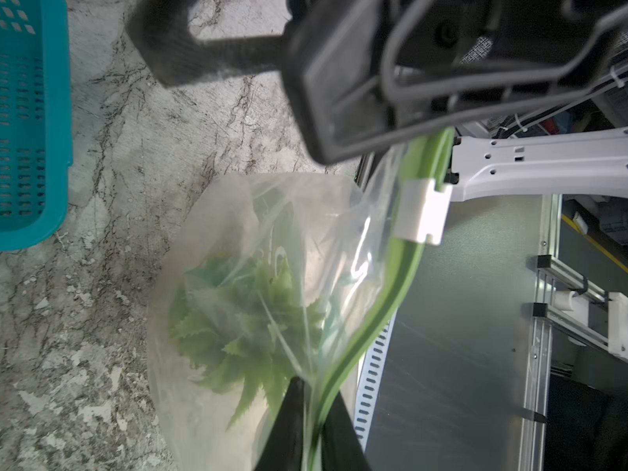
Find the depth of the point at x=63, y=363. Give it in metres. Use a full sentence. The depth of the point at x=63, y=363 is 0.26 metres.
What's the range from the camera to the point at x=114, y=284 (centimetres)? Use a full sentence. From the lens, the point at x=114, y=284 is about 29 centimetres away.
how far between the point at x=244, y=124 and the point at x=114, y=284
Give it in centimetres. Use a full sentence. The Euclidean distance from the point at x=244, y=124 to the point at x=114, y=284 measures 25 centimetres.
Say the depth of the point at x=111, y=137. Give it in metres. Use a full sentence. The estimated depth of the point at x=111, y=137 from the camera is 0.31 metres.
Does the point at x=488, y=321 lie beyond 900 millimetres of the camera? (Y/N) N
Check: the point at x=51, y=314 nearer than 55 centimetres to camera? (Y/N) Y
